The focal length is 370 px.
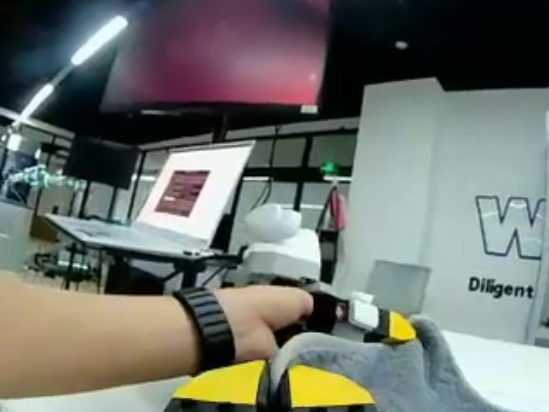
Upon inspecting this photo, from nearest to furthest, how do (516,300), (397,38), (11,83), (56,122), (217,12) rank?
(217,12), (516,300), (397,38), (11,83), (56,122)

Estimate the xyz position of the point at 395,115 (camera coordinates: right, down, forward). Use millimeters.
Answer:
(1036, -768, 2937)

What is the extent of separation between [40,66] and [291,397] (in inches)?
227.50

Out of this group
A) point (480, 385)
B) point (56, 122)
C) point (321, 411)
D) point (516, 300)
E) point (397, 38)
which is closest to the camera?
point (321, 411)

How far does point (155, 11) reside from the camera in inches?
34.59

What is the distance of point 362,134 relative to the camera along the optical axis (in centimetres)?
308.5

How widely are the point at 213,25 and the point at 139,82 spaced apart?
234mm

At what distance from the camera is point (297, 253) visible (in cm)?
31.1

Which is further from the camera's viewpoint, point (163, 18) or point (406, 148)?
point (406, 148)

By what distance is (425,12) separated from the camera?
226.8 centimetres

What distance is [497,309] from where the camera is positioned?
7.461ft

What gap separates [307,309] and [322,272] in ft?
9.087

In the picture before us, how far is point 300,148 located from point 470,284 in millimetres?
2619

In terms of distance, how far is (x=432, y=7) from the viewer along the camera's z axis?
2194 millimetres

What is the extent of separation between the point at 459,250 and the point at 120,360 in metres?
2.829

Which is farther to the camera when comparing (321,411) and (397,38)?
(397,38)

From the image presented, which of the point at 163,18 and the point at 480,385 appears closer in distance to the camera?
the point at 480,385

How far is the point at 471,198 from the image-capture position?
256.9 cm

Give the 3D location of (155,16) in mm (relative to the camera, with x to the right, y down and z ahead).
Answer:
(-327, -522, 874)

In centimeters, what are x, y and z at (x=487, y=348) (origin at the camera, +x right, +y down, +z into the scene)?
(57.1, 38.5, 80.8)

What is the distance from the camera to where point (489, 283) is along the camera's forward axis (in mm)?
2361

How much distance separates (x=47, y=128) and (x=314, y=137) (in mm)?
4269

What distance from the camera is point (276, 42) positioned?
0.702 meters
